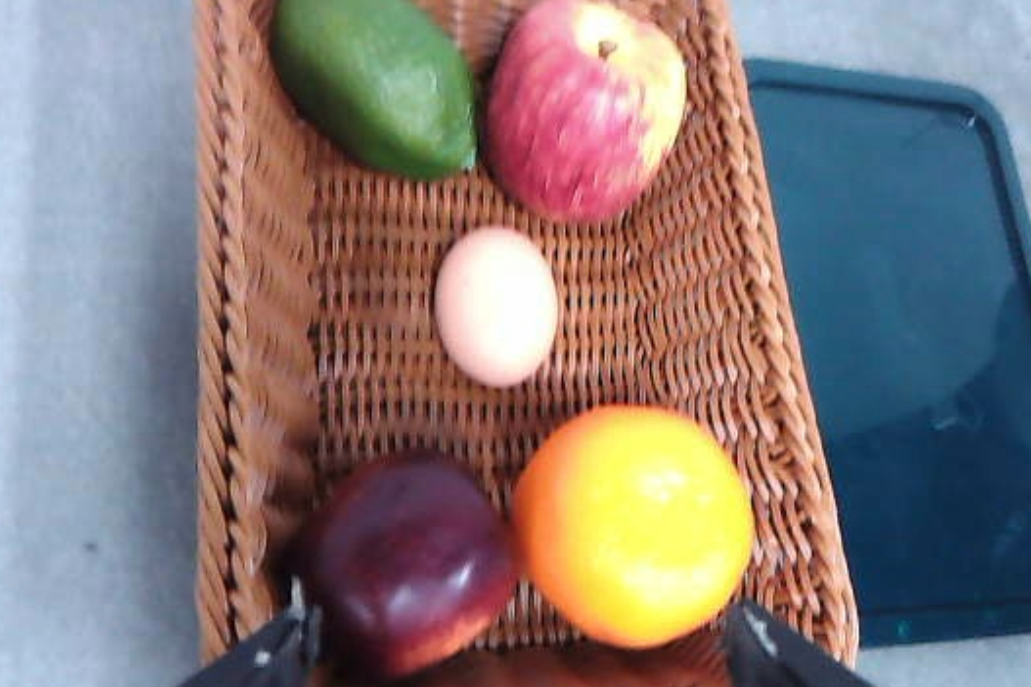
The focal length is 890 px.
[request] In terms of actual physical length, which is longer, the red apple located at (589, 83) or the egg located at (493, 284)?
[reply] red apple
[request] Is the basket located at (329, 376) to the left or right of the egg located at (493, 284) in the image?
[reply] left
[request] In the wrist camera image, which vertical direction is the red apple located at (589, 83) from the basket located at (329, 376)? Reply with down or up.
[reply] up
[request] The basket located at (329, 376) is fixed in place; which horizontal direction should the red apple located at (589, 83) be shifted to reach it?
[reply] left
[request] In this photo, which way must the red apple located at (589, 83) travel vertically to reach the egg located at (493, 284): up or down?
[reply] down
